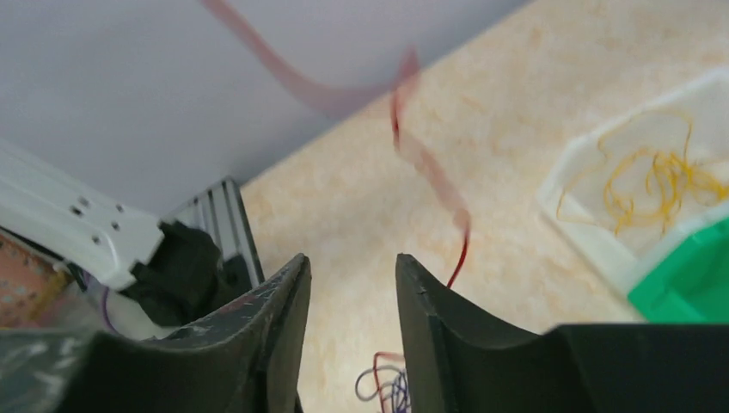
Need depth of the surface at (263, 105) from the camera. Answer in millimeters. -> 631 mm
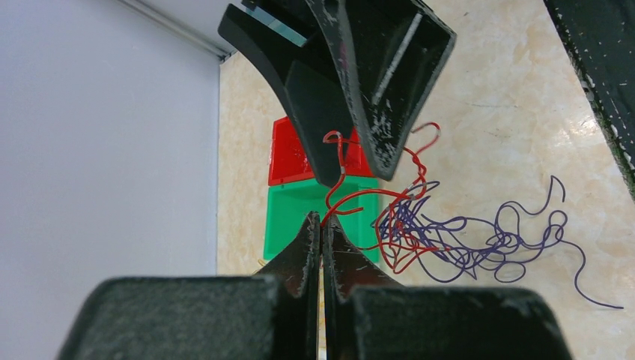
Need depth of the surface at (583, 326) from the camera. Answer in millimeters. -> 319 mm
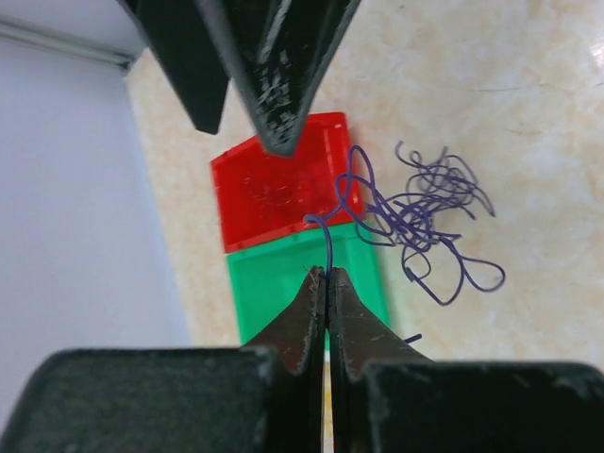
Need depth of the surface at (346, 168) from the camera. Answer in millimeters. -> 432 mm
